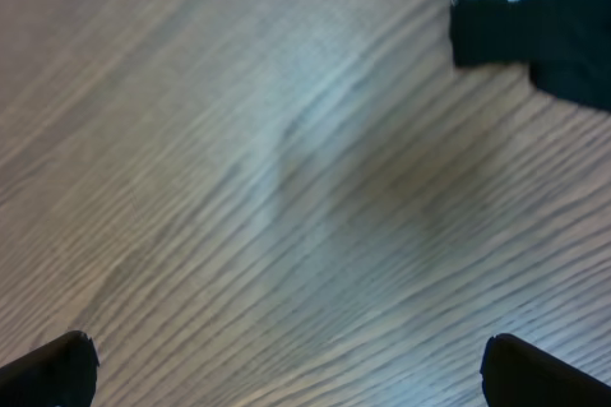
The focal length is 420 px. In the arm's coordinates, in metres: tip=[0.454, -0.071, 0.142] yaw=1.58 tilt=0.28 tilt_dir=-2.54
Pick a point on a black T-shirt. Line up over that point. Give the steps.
Black T-shirt: at (578, 33)
Spot straight below the gripper: (330, 213)
Gap right in the picture ≈ 0.111 m
Gap up in the picture ≈ 0.092 m
Picture right, in the arm's axes = (cos(yaw), sin(yaw)) = (cos(1.58), sin(1.58)) = (-0.009, 1.000)
Picture up, in the arm's axes = (-sin(yaw), cos(yaw)) = (-1.000, -0.009)
Move = gap right · picture right + gap up · picture up = 0.111 · (-0.009, 1.000) + 0.092 · (-1.000, -0.009) = (-0.093, 0.110) m
Goal = tip + move = (0.454, -0.071) + (-0.093, 0.110) = (0.361, 0.039) m
Distance to move = √((-0.093)² + 0.110²) = 0.144 m
Lined up before moving (within 0.02 m)? 0.144 ≥ 0.02, so no
